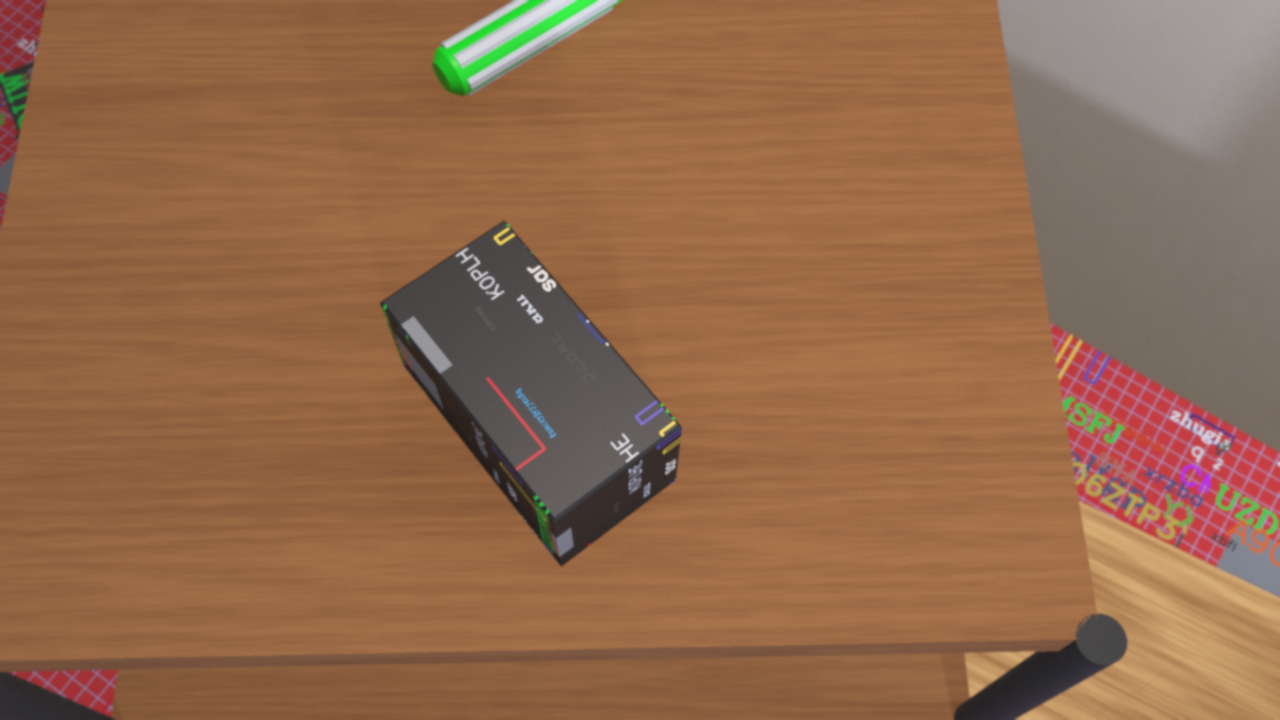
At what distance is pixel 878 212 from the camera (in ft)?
1.33

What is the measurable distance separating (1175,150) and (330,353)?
809 mm

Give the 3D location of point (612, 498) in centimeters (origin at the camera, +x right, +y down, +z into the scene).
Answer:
(-0.7, 3.6, 33.8)

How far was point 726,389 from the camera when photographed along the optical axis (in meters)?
0.38

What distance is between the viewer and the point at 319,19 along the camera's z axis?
432 mm

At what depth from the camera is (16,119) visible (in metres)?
0.74

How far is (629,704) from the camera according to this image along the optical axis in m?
0.48

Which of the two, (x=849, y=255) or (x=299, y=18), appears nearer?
(x=849, y=255)

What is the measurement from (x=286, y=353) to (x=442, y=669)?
15.9 cm

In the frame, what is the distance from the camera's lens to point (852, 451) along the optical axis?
0.37 meters

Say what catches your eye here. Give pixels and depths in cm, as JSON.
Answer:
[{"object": "box", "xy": [534, 391], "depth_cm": 33.3}]

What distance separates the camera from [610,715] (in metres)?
0.48

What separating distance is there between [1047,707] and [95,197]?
1.596ft

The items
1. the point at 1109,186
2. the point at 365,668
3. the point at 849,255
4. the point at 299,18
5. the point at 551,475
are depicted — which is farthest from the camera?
the point at 1109,186

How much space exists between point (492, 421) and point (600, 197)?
4.09 inches

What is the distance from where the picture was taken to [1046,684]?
0.38 meters

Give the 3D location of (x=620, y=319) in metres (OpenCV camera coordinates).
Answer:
(-0.006, -0.012, 0.389)

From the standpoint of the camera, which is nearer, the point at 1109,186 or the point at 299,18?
the point at 299,18
